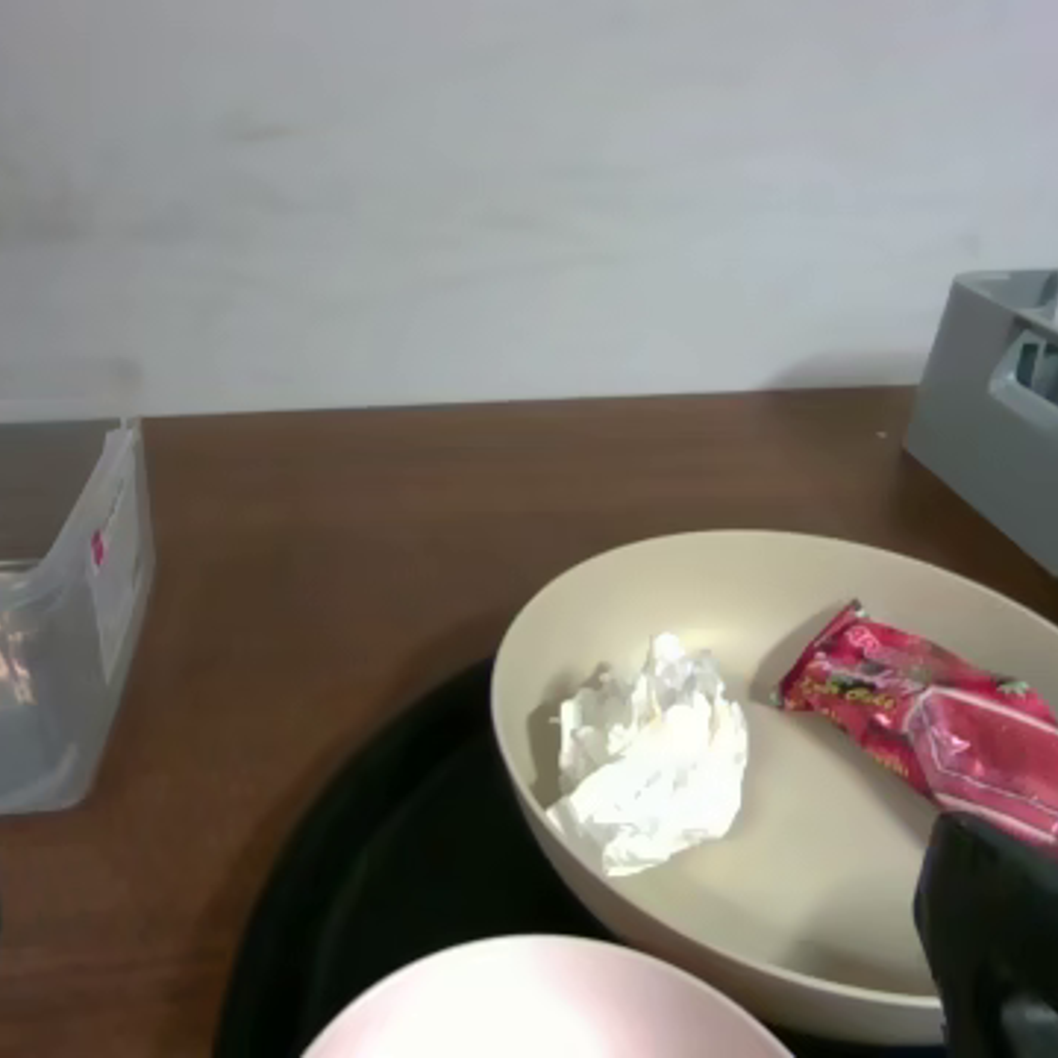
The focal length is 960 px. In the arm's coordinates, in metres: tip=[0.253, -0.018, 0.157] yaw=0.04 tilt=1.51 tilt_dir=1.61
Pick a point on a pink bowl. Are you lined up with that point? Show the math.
Pink bowl: at (509, 997)
Where the gripper would land if it went straight down: below the picture
Error right in the picture ~ 0.012 m
Error up in the picture ~ 0.074 m
Picture right, in the arm's axes = (cos(yaw), sin(yaw)) = (cos(0.04), sin(0.04)) = (0.999, 0.040)
Picture up, in the arm's axes = (-sin(yaw), cos(yaw)) = (-0.040, 0.999)
Move = error right * picture right + error up * picture up = 0.012 * (0.999, 0.040) + 0.074 * (-0.040, 0.999) = (0.009, 0.074) m
New position = tip + move = (0.253, -0.018) + (0.009, 0.074) = (0.262, 0.056) m
Length of the move = sqrt(0.009**2 + 0.074**2) = 0.075 m
Lined up (within 0.02 m)? 0.075 >= 0.02, so no
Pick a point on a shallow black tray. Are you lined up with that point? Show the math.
Shallow black tray: at (412, 871)
Where the gripper would land if it went straight down: below the picture
Error right in the picture ~ -0.014 m
Error up in the picture ~ 0.141 m
Picture right, in the arm's axes = (cos(yaw), sin(yaw)) = (cos(0.04), sin(0.04)) = (0.999, 0.040)
Picture up, in the arm's axes = (-sin(yaw), cos(yaw)) = (-0.040, 0.999)
Move = error right * picture right + error up * picture up = -0.014 * (0.999, 0.040) + 0.141 * (-0.040, 0.999) = (-0.020, 0.140) m
New position = tip + move = (0.253, -0.018) + (-0.020, 0.140) = (0.233, 0.122) m
Length of the move = sqrt((-0.020)**2 + 0.140**2) = 0.141 m
Lined up (within 0.02 m)? 0.141 >= 0.02, so no
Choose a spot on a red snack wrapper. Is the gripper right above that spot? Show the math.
Red snack wrapper: at (947, 721)
Where the gripper would land if it went straight down: below the picture
Error right in the picture ~ 0.160 m
Error up in the picture ~ 0.174 m
Picture right, in the arm's axes = (cos(yaw), sin(yaw)) = (cos(0.04), sin(0.04)) = (0.999, 0.040)
Picture up, in the arm's axes = (-sin(yaw), cos(yaw)) = (-0.040, 0.999)
Move = error right * picture right + error up * picture up = 0.160 * (0.999, 0.040) + 0.174 * (-0.040, 0.999) = (0.153, 0.180) m
New position = tip + move = (0.253, -0.018) + (0.153, 0.180) = (0.406, 0.162) m
Length of the move = sqrt(0.153**2 + 0.180**2) = 0.236 m
Lined up (within 0.02 m)? 0.236 >= 0.02, so no
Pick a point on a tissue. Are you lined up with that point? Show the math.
Tissue: at (653, 730)
Where the gripper would land if it went straight down: below the picture
Error right in the picture ~ 0.059 m
Error up in the picture ~ 0.158 m
Picture right, in the arm's axes = (cos(yaw), sin(yaw)) = (cos(0.04), sin(0.04)) = (0.999, 0.040)
Picture up, in the arm's axes = (-sin(yaw), cos(yaw)) = (-0.040, 0.999)
Move = error right * picture right + error up * picture up = 0.059 * (0.999, 0.040) + 0.158 * (-0.040, 0.999) = (0.053, 0.160) m
New position = tip + move = (0.253, -0.018) + (0.053, 0.160) = (0.306, 0.142) m
Length of the move = sqrt(0.053**2 + 0.160**2) = 0.169 m
Lined up (within 0.02 m)? 0.169 >= 0.02, so no
